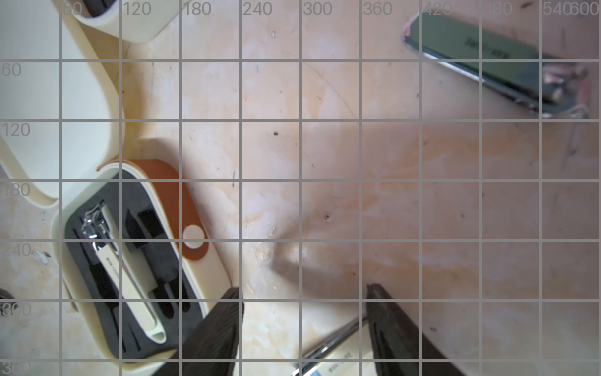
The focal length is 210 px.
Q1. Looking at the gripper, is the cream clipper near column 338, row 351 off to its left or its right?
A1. Right

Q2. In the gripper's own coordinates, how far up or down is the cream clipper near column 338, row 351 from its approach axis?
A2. 3.1 centimetres down

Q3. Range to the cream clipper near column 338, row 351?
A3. Approximately 10.8 centimetres

